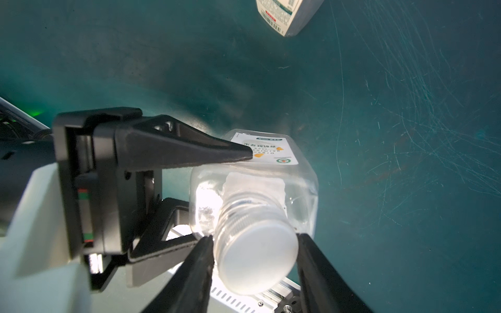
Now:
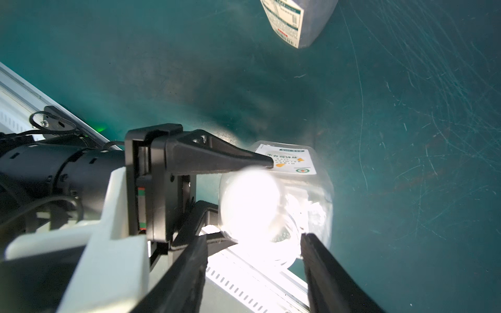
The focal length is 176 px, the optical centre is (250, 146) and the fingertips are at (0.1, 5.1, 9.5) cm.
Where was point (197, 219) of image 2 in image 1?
[164, 220]
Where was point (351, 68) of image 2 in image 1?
[335, 63]
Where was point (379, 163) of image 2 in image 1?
[353, 159]
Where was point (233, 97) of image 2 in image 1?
[211, 85]
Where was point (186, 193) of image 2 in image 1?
[149, 191]
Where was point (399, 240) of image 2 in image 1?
[365, 229]
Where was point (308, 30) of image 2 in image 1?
[301, 16]
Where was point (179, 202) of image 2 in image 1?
[140, 203]
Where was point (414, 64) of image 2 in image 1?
[391, 65]
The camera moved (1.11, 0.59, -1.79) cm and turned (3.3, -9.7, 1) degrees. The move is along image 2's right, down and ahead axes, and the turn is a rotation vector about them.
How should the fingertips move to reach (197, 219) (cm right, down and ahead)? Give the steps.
In image 1: (164, 220)
Lens distortion: small
Without the rotation = (164, 220) rotated by (-3.3, 9.7, -1) degrees = (198, 228)
Shift in y = 228 − 219 = 9 px, too small to triangulate
Depth ≈ 15.2 cm
Right of the camera ≈ -4.6 cm
Down from the camera ≈ 5.9 cm
From the fingertips = (right, down, depth) − fingertips = (-4.6, 5.9, 15.2) − (0.1, 5.1, 9.5) = (-4.7, 0.8, 5.7) cm
Would the fingertips close on that exact spot? no
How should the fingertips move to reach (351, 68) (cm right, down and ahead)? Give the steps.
In image 1: (335, 63)
Lens distortion: small
Without the rotation = (335, 63) rotated by (-3.3, 9.7, -1) degrees = (371, 66)
Shift in x = 371 − 351 = 20 px
Pixels from centre = 371 − 250 = 121 px
Depth = (focal length × move right − pixels from centre × move ahead) ÷ shift = (176 × 1.11 − 121 × (-1.79)) ÷ 20 = (195.36 − (-216.59)) ÷ 20 = 411.95 ÷ 20 = 20.6 cm
Right of the camera ≈ 11.9 cm
Down from the camera ≈ -8.5 cm
From the fingertips = (right, down, depth) − fingertips = (11.9, -8.5, 20.6) − (0.1, 5.1, 9.5) = (11.8, -13.6, 11.1) cm
Would the fingertips close on that exact spot? no
